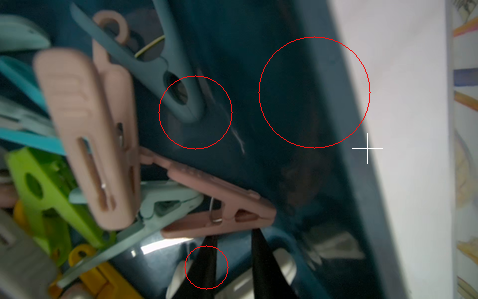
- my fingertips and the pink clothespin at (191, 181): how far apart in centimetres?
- About 4.5 cm
